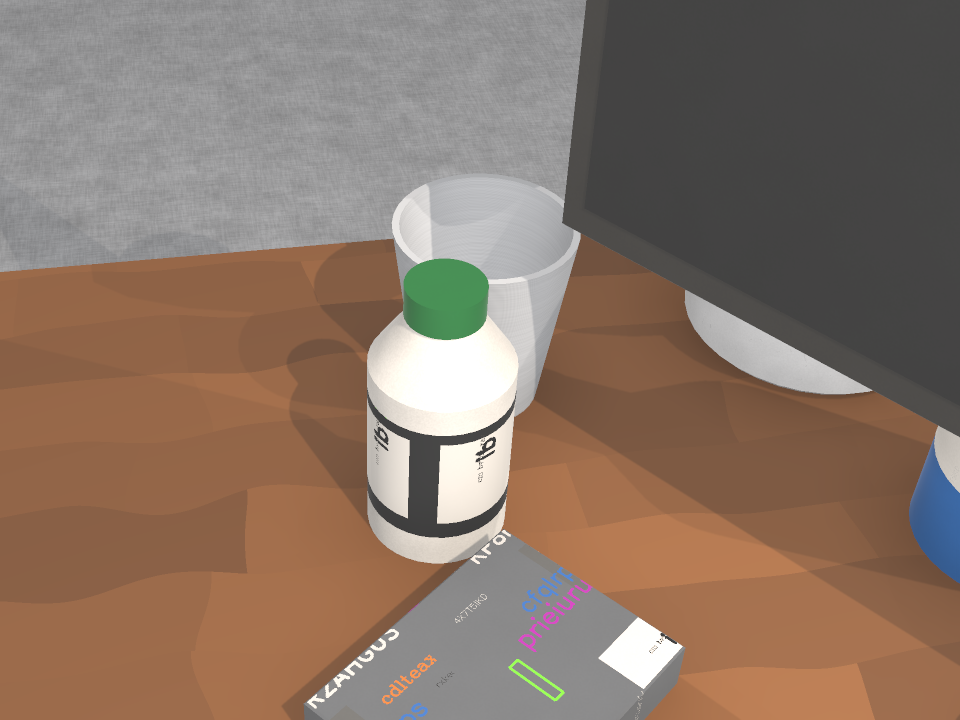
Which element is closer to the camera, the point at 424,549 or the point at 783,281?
the point at 783,281

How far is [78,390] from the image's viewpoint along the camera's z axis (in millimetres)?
605

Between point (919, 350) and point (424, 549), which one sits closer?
point (919, 350)

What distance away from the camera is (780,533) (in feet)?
1.844

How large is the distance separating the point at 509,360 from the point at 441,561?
0.297 ft

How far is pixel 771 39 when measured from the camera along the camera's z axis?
39.4 centimetres

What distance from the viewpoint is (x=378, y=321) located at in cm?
65.1

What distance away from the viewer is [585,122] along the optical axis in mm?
459

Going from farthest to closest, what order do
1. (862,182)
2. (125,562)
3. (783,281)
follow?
(125,562), (783,281), (862,182)

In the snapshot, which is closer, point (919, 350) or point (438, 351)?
point (919, 350)

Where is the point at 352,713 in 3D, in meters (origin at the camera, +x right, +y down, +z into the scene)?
(-0.042, 0.118, 0.461)

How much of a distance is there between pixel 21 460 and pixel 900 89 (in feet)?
1.245

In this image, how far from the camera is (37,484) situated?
1.843 ft

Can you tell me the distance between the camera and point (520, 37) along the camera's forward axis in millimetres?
2433

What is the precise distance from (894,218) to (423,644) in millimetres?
215

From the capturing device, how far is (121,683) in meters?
0.492

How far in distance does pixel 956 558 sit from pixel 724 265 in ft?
0.590

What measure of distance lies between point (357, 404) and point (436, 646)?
0.502 ft

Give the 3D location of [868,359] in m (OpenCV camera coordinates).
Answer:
(0.120, 0.000, 0.426)

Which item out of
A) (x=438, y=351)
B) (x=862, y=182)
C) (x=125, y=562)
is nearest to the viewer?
(x=862, y=182)

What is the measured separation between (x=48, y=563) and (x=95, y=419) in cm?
8.0

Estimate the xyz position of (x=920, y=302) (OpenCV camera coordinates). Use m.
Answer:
(0.128, -0.017, 0.402)

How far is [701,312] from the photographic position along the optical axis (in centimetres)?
64.2
